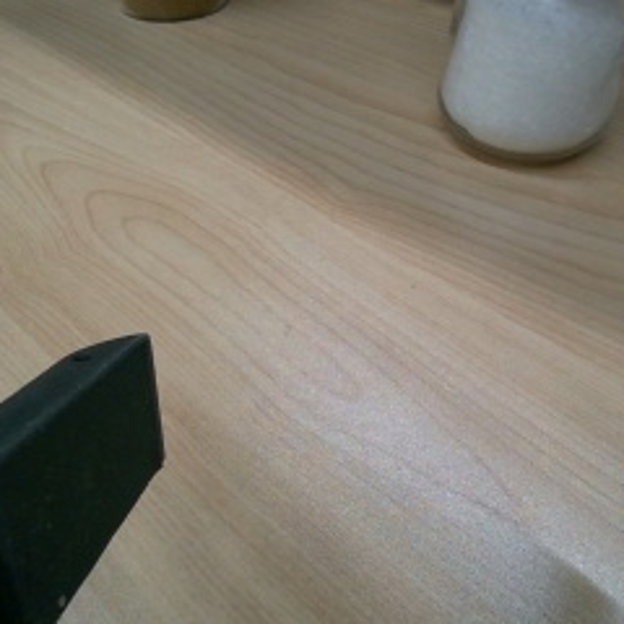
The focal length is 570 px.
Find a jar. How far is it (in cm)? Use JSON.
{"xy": [531, 84], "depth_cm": 16.0}
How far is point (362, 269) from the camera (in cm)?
14.7
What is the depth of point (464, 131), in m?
0.179
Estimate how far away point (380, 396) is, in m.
0.120
